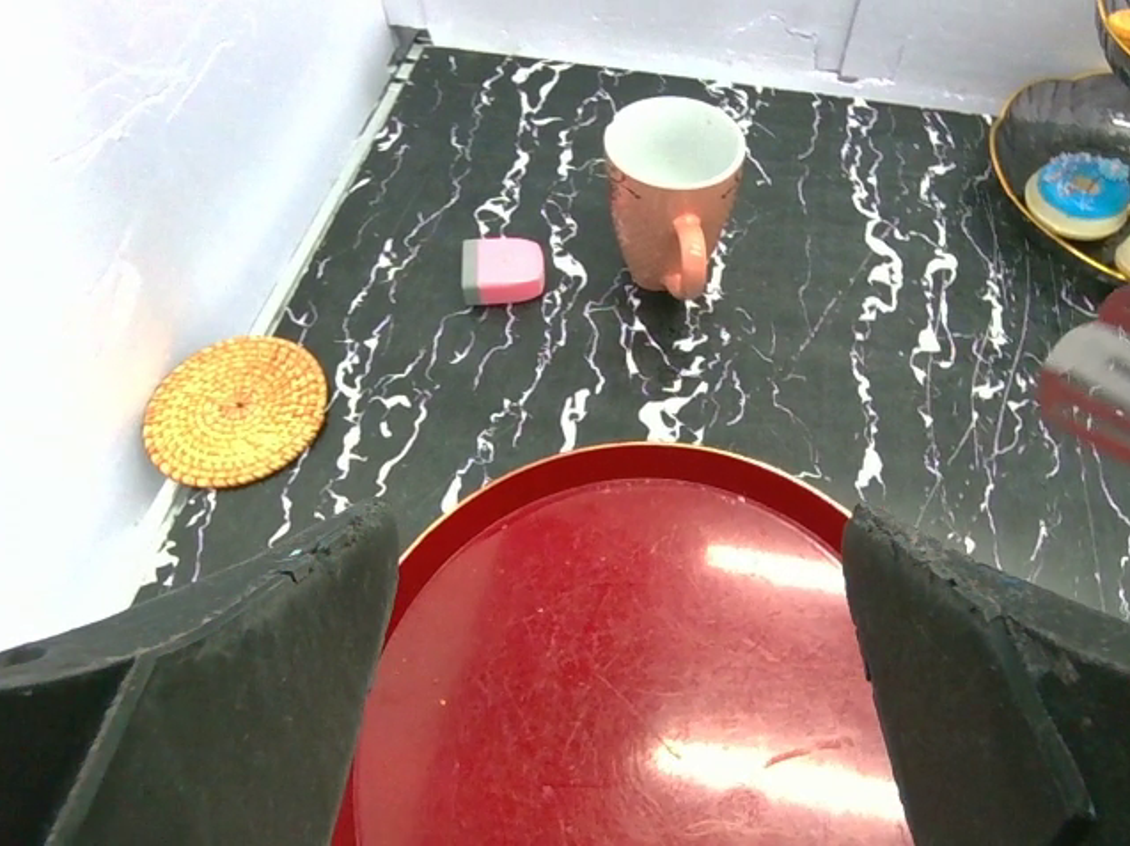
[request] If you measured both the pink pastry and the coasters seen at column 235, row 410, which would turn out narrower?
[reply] pink pastry
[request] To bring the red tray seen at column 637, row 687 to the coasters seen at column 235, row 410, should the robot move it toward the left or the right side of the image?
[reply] left
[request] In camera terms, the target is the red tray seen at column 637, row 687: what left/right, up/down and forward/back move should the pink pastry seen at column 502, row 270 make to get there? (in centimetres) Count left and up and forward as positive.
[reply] -8.6, -22.9, -11.9
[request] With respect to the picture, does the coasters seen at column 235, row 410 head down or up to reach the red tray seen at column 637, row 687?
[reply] down
